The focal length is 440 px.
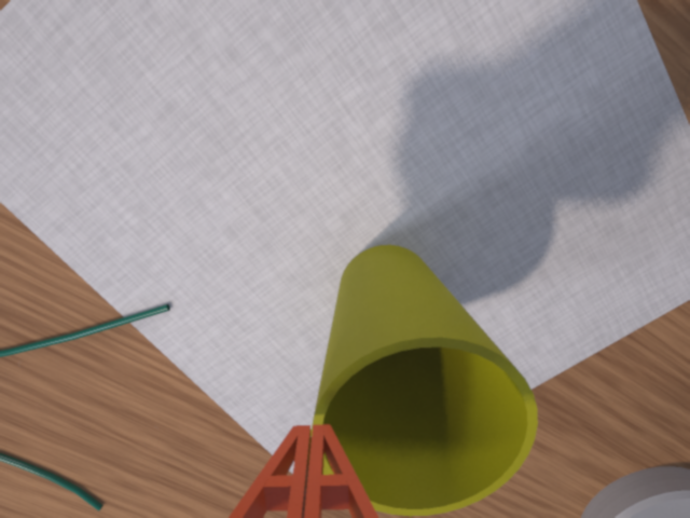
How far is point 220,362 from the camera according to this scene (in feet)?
0.778

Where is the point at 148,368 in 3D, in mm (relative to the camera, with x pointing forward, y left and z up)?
(238, 106, -59)

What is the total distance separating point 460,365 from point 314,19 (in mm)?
151

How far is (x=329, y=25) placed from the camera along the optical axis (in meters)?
0.179

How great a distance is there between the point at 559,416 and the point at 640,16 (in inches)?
8.11

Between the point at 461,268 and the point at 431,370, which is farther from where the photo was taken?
the point at 461,268

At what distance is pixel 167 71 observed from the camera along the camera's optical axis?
7.24 inches

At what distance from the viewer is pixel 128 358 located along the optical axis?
9.26 inches

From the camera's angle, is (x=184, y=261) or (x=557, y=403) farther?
(x=557, y=403)

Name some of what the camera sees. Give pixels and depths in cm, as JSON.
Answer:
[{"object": "cup", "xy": [419, 398], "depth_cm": 18.2}]

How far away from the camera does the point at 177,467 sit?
0.264 meters

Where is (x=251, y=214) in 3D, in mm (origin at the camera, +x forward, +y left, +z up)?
(208, 44, 21)

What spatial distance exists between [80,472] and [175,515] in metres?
0.063

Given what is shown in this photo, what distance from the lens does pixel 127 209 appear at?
0.673ft

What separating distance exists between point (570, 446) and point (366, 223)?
190 mm

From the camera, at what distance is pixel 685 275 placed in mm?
226

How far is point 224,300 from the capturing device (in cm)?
22.4

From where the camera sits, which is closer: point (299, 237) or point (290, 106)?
point (290, 106)
